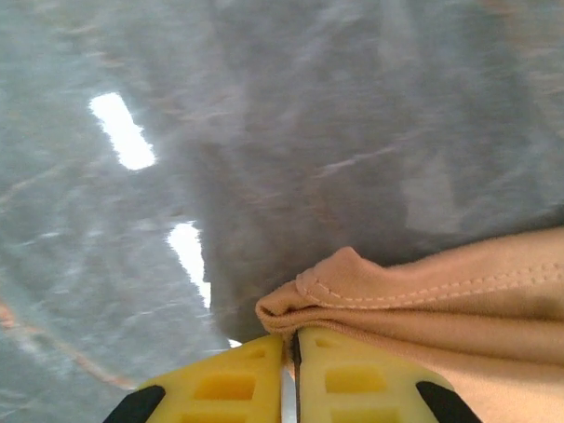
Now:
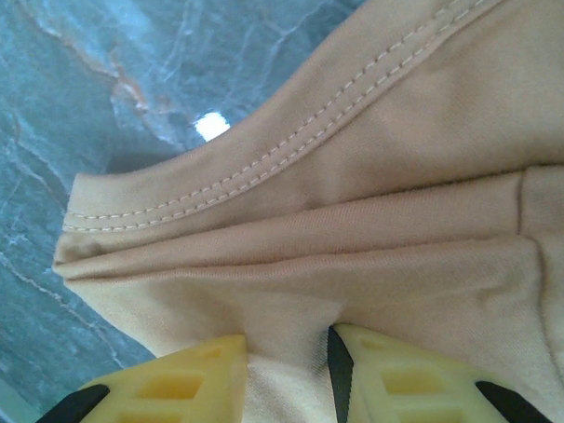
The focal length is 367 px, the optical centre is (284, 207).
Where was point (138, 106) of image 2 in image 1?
[5, 322]
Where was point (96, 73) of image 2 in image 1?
out of view
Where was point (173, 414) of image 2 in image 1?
on the gripper
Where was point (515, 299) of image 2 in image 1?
out of view
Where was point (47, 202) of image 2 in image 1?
out of view
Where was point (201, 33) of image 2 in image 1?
[72, 294]
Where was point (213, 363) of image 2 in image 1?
moved
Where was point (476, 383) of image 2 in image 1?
on the gripper
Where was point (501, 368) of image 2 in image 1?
out of view
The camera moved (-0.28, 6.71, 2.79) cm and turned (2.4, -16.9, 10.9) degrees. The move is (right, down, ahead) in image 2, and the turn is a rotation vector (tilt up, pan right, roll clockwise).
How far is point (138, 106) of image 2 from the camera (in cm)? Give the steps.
Match in image 1: (5, 322)
Lens distortion: small
With the camera's turn undone = (5, 322) rotated by (-2.4, 16.9, -10.9) degrees = (168, 356)
Disparity in y = 356 - 106 = 250 px
Pixels from centre = 356 - 207 = 149 px
Depth = (focal length * move down - pixels from centre * move ahead) / disparity = (367 * 6.71 - 149 * 2.79) / 250 = (2462.57 - 415.71) / 250 = 2046.86 / 250 = 8.2 cm
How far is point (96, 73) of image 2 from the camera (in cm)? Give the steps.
Match in image 1: out of view, so can't triangulate
Estimated depth ~ 8.0 cm
